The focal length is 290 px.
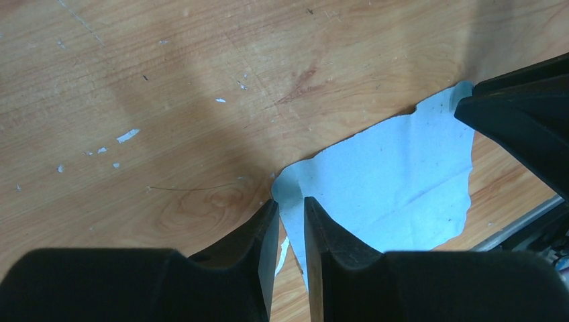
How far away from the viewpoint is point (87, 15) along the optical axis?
9.2 centimetres

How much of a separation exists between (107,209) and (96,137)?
3.2cm

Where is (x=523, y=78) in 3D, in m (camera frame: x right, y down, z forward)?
(0.119, -0.043, 0.146)

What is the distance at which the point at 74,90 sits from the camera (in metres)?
0.099

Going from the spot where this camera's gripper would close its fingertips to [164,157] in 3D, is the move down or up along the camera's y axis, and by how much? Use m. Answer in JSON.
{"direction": "up", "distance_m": 0.021}

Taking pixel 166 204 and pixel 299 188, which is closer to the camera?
pixel 166 204

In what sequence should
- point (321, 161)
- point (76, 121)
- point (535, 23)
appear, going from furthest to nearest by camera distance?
point (535, 23), point (321, 161), point (76, 121)

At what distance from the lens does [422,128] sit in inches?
6.70

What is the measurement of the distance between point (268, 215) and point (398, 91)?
3.83 inches

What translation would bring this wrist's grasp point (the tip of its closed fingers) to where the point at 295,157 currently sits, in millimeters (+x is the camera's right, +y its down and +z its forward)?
(4, -22, -3)

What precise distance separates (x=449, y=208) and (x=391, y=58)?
13.3 cm

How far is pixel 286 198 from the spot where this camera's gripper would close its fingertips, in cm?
0.6

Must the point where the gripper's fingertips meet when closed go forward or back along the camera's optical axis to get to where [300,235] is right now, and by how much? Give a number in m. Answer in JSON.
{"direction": "forward", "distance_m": 0.020}

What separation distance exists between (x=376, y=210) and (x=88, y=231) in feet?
0.504

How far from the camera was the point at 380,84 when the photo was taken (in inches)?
5.82

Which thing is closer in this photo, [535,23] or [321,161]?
[321,161]

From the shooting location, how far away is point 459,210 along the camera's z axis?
22.4cm

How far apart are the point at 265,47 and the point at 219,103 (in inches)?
1.17

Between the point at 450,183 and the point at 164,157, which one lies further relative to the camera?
the point at 450,183

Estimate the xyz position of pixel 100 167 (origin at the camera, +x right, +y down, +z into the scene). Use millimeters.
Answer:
(-74, 1, 112)

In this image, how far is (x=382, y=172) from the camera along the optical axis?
0.568 feet

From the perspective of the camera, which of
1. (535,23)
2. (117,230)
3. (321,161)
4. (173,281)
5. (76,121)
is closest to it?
(173,281)

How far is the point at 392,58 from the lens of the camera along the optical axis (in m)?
0.144

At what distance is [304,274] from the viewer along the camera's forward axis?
0.186 meters

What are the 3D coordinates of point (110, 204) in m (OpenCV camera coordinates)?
(-0.075, 0.017, 0.120)

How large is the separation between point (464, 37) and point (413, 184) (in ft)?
0.294

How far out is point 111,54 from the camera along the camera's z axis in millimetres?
98
